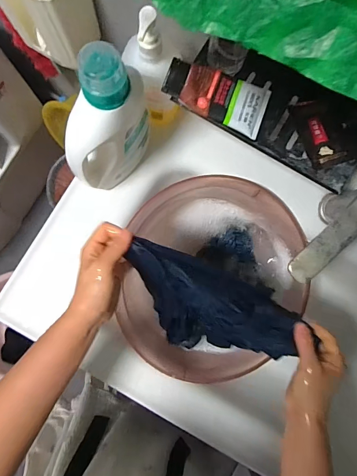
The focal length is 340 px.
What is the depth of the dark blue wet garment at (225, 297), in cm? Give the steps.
Endpoints: (124, 258), (293, 333)
Physical span ≈ 27.0 cm
Span in pixels = sqrt((293 - 124)^2 + (333 - 258)^2) = 185 px
Depth = focal length * physical span / span in pixels = 340 * 27.0 / 185 = 49.6 cm
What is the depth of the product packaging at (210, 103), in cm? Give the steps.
Endpoints: (164, 80), (264, 114)
Physical span ≈ 13.1 cm
Span in pixels = sqrt((264 - 164)^2 + (114 - 80)^2) = 106 px
Depth = focal length * physical span / span in pixels = 340 * 13.1 / 106 = 42.0 cm
